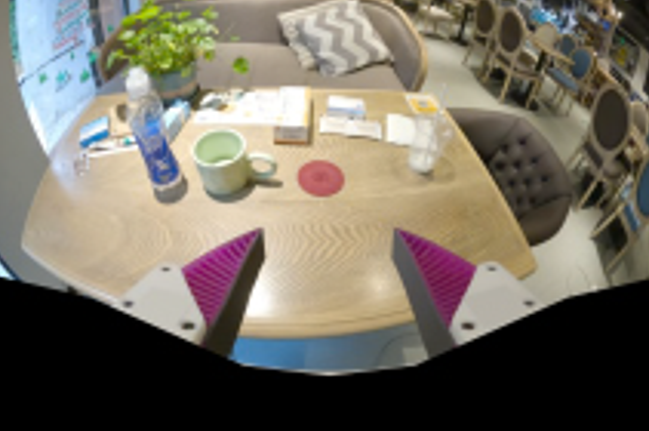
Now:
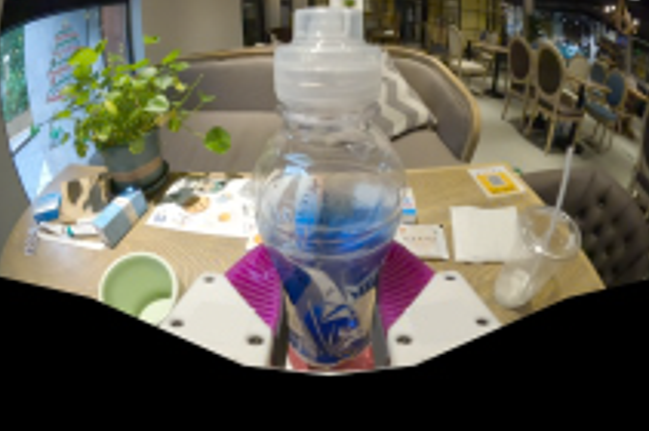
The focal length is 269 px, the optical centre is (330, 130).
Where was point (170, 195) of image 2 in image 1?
[205, 104]
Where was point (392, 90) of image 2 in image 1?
[359, 32]
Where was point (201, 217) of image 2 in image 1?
[232, 115]
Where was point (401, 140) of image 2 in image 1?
[363, 70]
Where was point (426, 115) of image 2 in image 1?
[385, 53]
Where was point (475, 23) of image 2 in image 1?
out of view
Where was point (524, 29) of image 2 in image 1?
out of view
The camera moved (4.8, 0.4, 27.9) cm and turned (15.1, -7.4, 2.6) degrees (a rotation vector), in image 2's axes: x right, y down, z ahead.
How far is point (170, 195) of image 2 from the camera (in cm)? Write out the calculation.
Same point in image 1: (205, 104)
Lens distortion: too large to triangulate
Depth by eye ~ 42.3 cm
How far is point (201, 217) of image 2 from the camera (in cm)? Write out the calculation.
Same point in image 1: (232, 115)
Lens distortion: too large to triangulate
Depth by eye ~ 38.0 cm
